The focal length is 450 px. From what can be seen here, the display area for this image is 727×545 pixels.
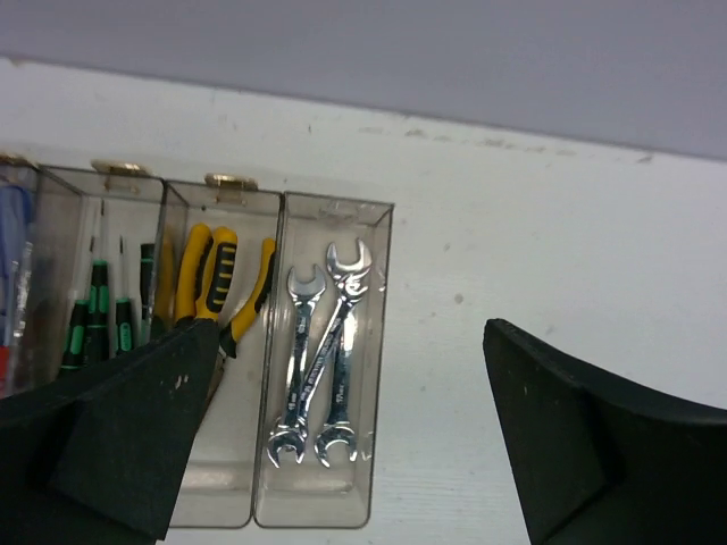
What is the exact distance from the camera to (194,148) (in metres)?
0.384

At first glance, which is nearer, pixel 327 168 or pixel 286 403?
pixel 286 403

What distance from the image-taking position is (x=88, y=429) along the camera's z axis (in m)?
0.081

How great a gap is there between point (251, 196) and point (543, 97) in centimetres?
25.0

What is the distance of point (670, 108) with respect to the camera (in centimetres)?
35.7

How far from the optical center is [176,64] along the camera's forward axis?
34.3 centimetres

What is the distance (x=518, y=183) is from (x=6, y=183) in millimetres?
432

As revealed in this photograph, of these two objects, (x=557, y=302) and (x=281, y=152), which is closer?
(x=281, y=152)

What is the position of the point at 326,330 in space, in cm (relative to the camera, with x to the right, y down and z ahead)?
(-3.4, 4.5, 38.3)

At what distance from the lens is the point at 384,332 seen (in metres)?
0.392

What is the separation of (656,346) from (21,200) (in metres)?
0.575

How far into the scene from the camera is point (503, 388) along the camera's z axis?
128 mm

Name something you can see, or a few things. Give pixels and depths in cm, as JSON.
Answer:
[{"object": "containers", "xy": [383, 342], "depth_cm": 39.1}]

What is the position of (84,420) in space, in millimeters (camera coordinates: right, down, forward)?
(-51, 26, 80)

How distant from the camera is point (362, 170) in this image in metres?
0.409

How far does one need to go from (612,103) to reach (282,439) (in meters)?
0.384

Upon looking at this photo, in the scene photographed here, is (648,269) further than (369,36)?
Yes

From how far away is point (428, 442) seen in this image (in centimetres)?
38.3
